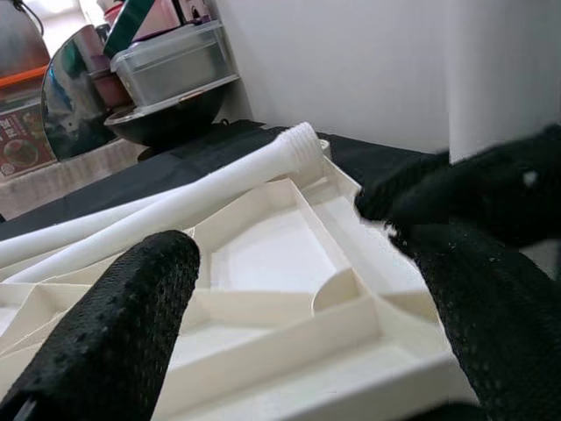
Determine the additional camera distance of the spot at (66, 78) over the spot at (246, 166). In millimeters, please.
644

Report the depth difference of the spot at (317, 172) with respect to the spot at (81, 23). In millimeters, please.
-724

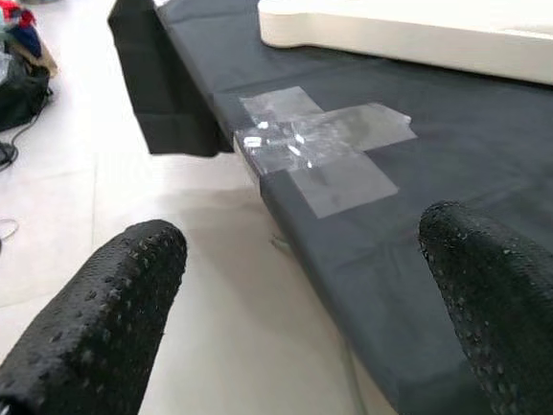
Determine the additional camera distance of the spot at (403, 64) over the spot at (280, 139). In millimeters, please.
79

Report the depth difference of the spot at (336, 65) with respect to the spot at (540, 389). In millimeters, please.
292

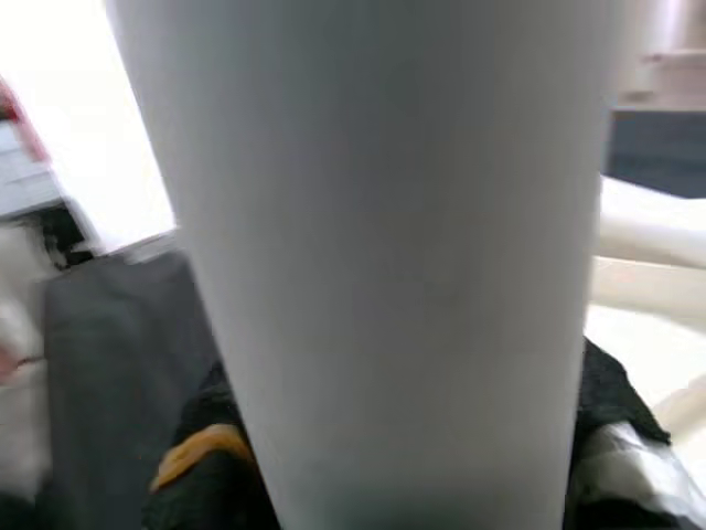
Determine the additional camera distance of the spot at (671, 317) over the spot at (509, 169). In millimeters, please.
193

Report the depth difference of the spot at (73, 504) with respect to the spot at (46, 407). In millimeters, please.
-74

